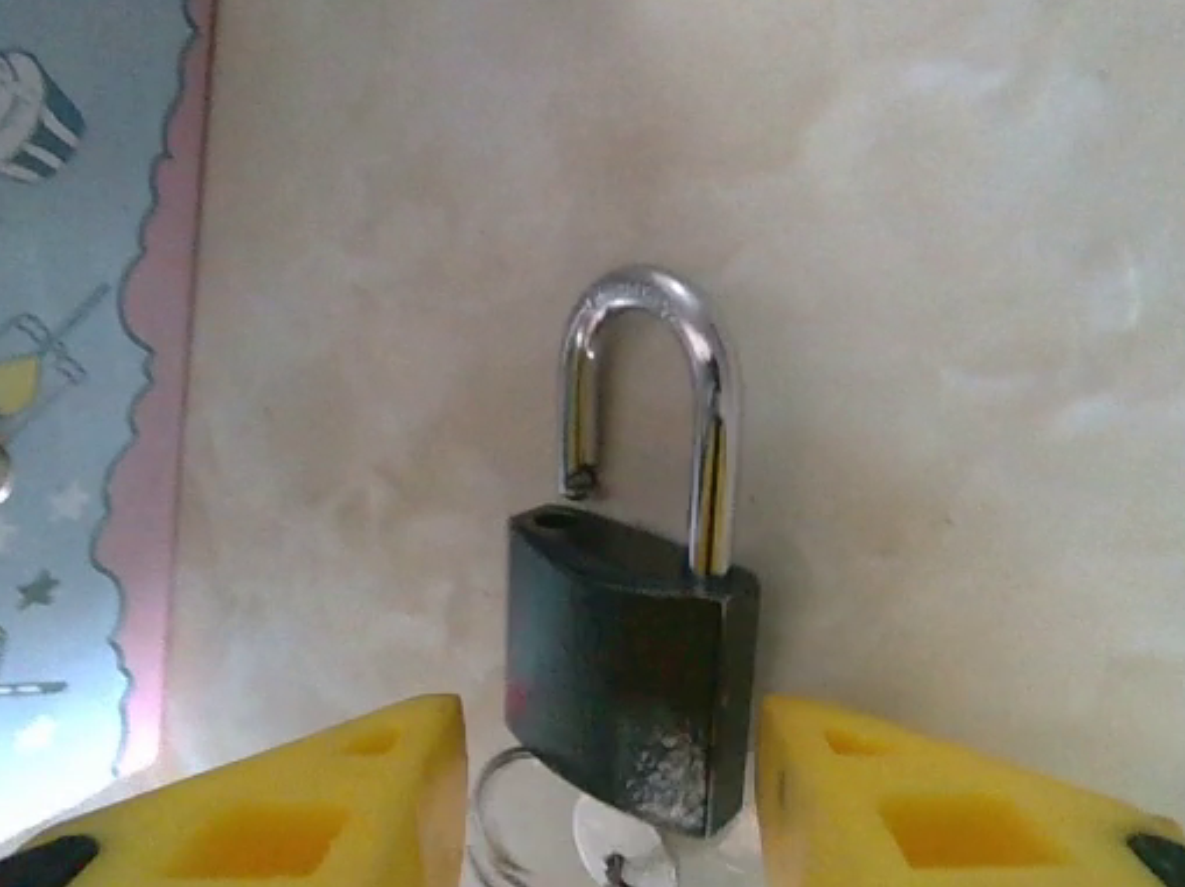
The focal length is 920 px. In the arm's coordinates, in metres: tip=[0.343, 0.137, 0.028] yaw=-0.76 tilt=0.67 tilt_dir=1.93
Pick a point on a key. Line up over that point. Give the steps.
Key: at (622, 871)
Where the gripper would land: (637, 724)
Gap right in the image ≈ -0.011 m
Gap up in the image ≈ -0.031 m
Image right, in the arm's axes = (cos(yaw), sin(yaw)) = (cos(-0.76), sin(-0.76)) = (0.725, -0.689)
Image up, in the arm's axes = (-sin(yaw), cos(yaw)) = (0.689, 0.725)
Move = gap right * image right + gap up * image up = -0.011 * (0.725, -0.689) + (-0.031) * (0.689, 0.725) = (-0.029, -0.015) m
New position = tip + move = (0.343, 0.137) + (-0.029, -0.015) = (0.314, 0.122) m
Length of the move = sqrt((-0.029)^2 + (-0.015)^2) = 0.033 m
Lined up before moving (within 0.02 m)? 0.033 >= 0.02, so no
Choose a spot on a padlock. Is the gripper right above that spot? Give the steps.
Padlock: at (629, 669)
Where the gripper would land: (637, 724)
Gap right in the image ≈ -0.001 m
Gap up in the image ≈ 0.006 m
Image right, in the arm's axes = (cos(yaw), sin(yaw)) = (cos(-0.76), sin(-0.76)) = (0.725, -0.689)
Image up, in the arm's axes = (-sin(yaw), cos(yaw)) = (0.689, 0.725)
Move = gap right * image right + gap up * image up = -0.001 * (0.725, -0.689) + 0.006 * (0.689, 0.725) = (0.003, 0.005) m
New position = tip + move = (0.343, 0.137) + (0.003, 0.005) = (0.346, 0.142) m
Length of the move = sqrt(0.003^2 + 0.005^2) = 0.006 m
Lined up (within 0.02 m)? 0.006 < 0.02, so yes
